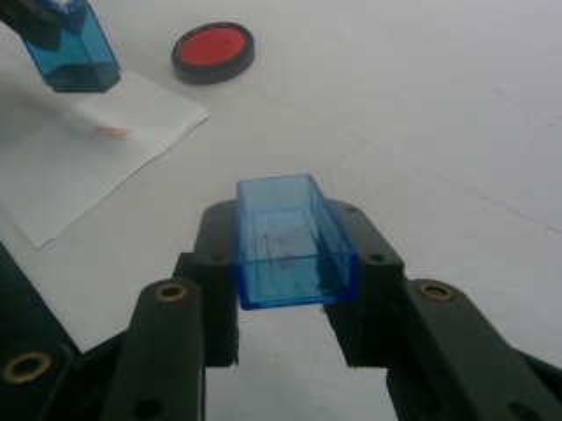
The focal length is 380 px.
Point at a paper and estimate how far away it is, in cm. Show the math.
Pixel: (50, 178)
Edges: (8, 209), (162, 90)
Size in the image = sqrt((162 - 8)^2 + (209 - 90)^2) = 195 px
True size: about 14.3 cm
Distance from the camera = focal length * true size / size in the image = 380 * 14.3 / 195 = 27.9 cm
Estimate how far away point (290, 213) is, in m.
0.115
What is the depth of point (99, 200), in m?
0.249
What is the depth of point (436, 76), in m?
0.264
